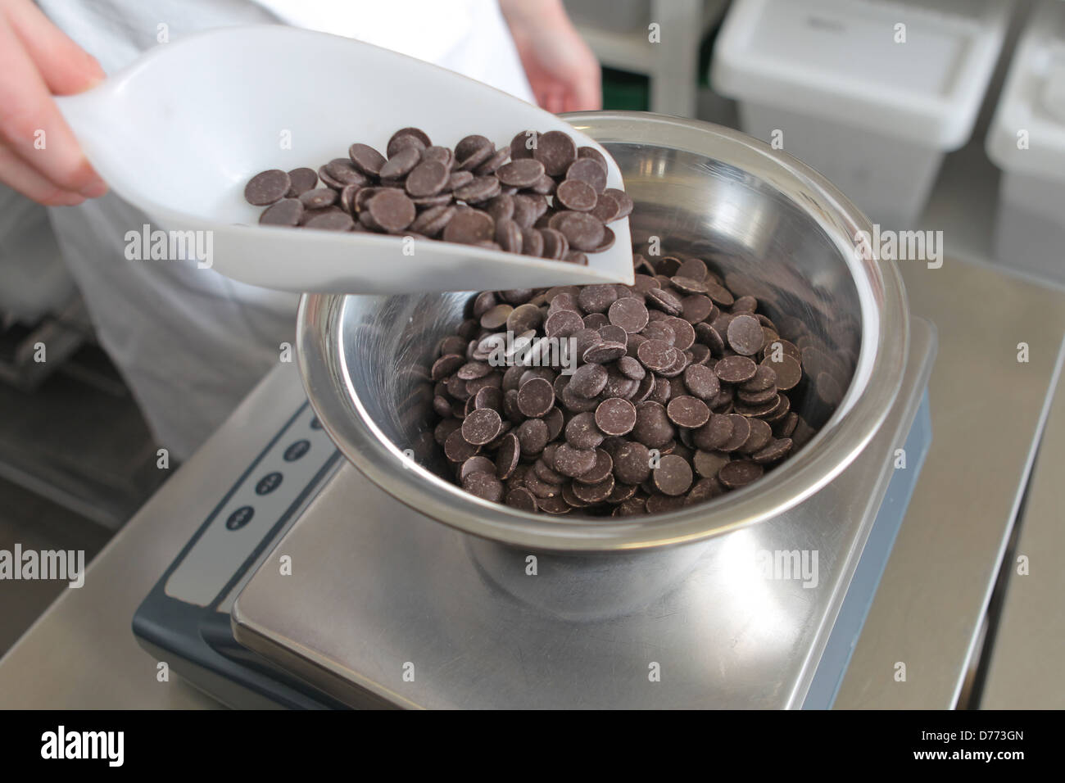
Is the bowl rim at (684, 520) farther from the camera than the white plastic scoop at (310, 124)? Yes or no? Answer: no
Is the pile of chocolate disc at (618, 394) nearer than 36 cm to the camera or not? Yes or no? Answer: no
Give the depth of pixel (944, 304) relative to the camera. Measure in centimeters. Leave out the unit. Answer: 66.4
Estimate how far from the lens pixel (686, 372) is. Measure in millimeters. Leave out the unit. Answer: 528
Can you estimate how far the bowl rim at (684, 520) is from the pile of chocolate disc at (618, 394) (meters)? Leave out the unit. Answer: 0.089
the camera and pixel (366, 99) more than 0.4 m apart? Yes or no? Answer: yes
